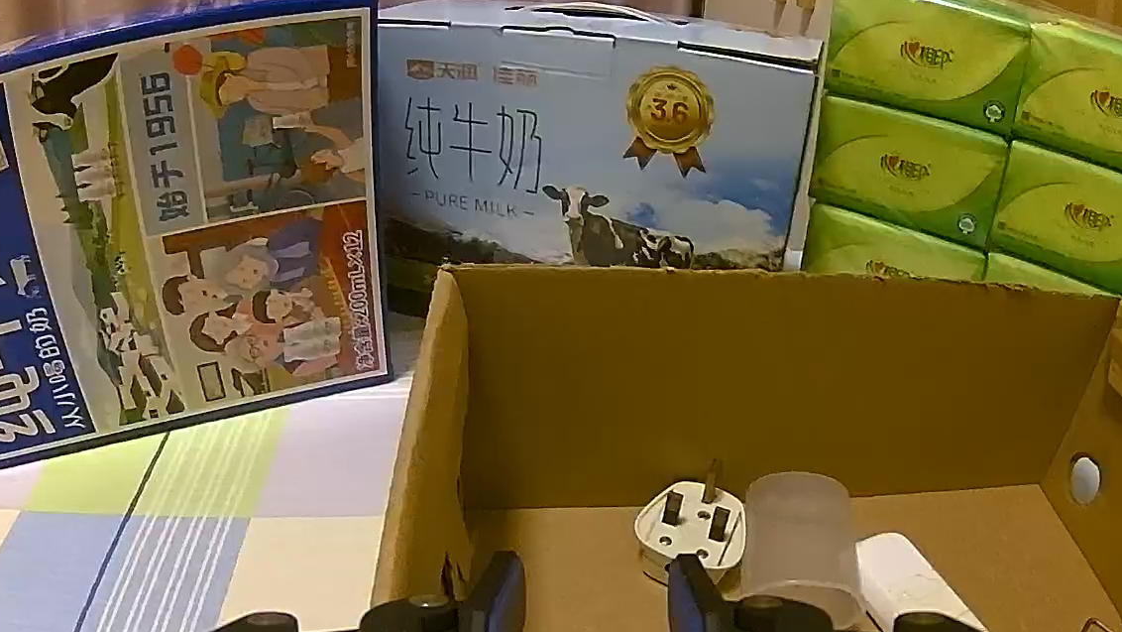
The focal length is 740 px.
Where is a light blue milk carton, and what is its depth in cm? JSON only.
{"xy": [600, 148], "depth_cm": 38.2}
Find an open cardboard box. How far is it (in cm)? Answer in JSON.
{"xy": [757, 376], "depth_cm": 31.3}
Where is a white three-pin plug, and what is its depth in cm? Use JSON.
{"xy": [691, 535], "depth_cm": 31.6}
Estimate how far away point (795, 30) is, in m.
0.871
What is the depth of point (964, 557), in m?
0.335
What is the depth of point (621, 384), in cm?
31.0
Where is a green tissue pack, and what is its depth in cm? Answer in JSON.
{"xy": [1078, 216], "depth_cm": 40.1}
